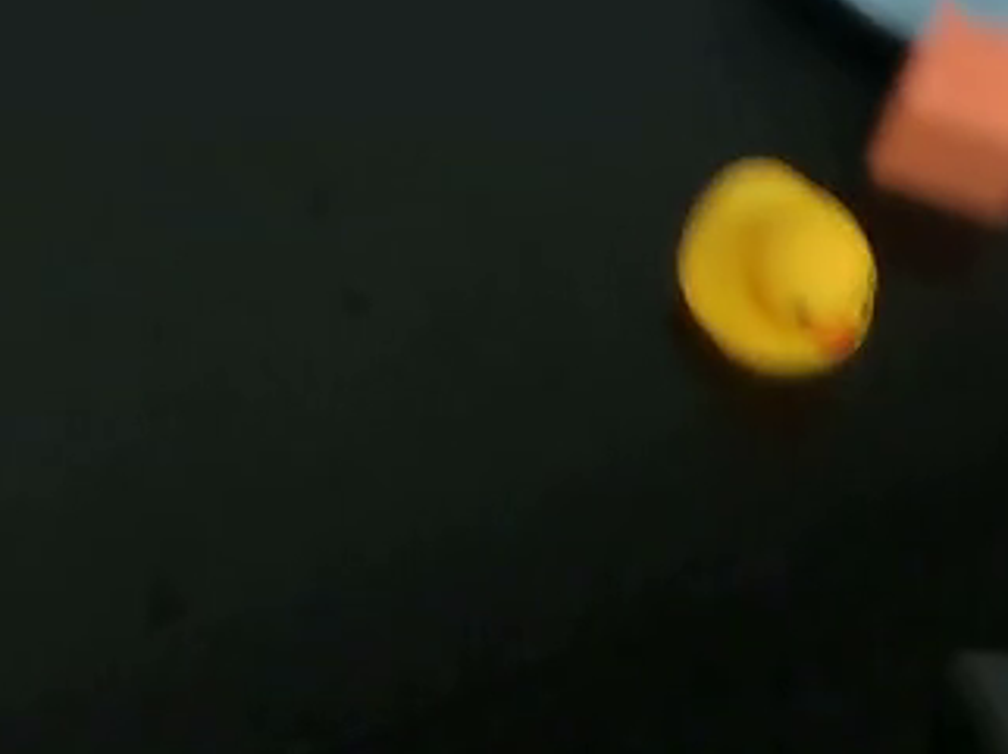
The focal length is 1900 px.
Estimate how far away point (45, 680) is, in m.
0.444
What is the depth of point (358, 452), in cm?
47.3
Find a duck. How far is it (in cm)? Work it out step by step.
Location: (777, 264)
Edge pixels: (700, 196), (857, 353)
Apparent span = sqrt((857 - 700)^2 + (353 - 196)^2) = 222 px
Physical span ≈ 5.7 cm
Depth = focal length * physical span / apparent span = 1900 * 5.7 / 222 = 48.8 cm
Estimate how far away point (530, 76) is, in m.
0.531
